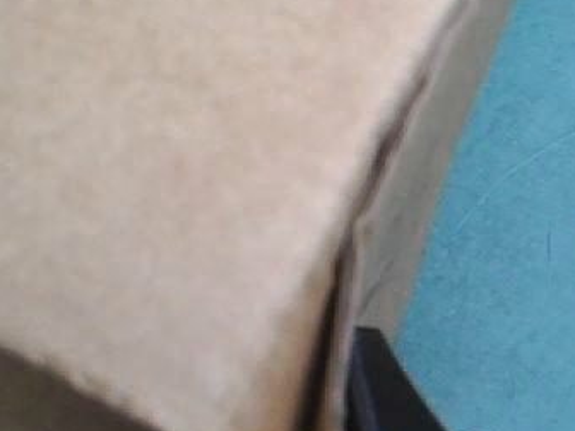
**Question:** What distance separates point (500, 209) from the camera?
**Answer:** Approximately 27.8 cm.

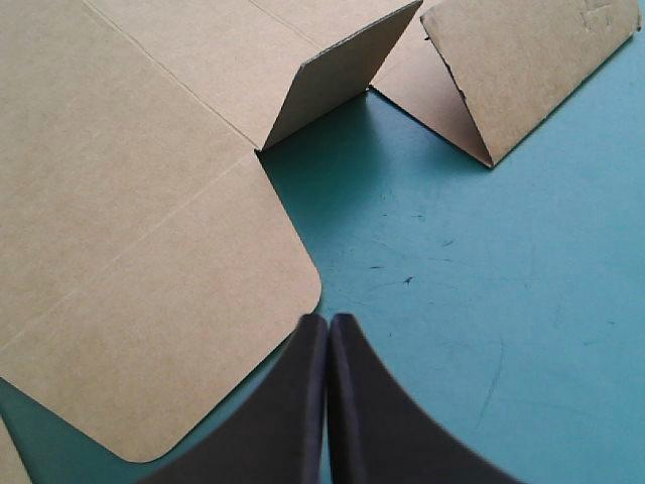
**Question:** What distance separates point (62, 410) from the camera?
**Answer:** Approximately 23.6 cm.

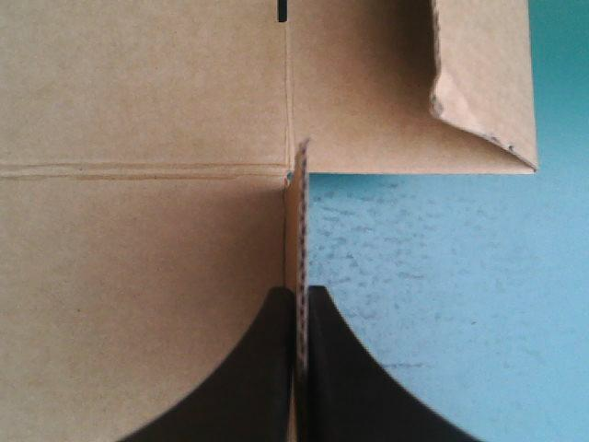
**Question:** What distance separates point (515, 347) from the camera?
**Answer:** Approximately 26.5 cm.

